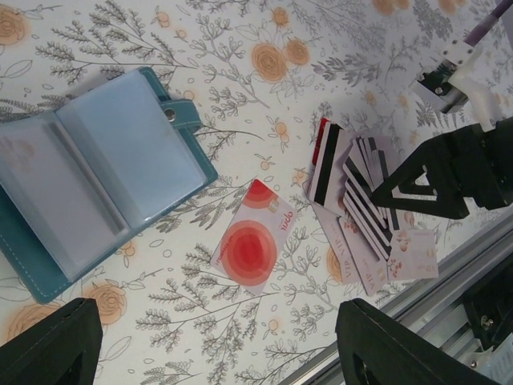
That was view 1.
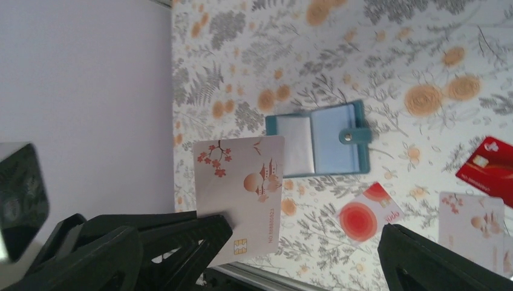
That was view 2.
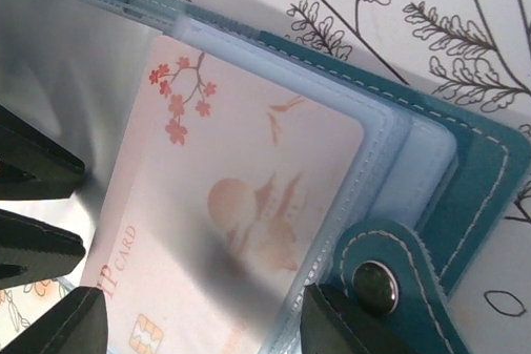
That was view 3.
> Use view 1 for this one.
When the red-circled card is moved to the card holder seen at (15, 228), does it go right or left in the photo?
left
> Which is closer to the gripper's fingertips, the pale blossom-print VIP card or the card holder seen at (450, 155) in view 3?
the pale blossom-print VIP card
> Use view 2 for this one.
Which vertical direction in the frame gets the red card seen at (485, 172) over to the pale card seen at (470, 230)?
down
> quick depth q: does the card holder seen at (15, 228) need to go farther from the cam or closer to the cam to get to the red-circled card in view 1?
farther
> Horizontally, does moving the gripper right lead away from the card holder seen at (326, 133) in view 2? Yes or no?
no
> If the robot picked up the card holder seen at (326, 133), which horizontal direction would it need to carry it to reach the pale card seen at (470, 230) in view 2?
right
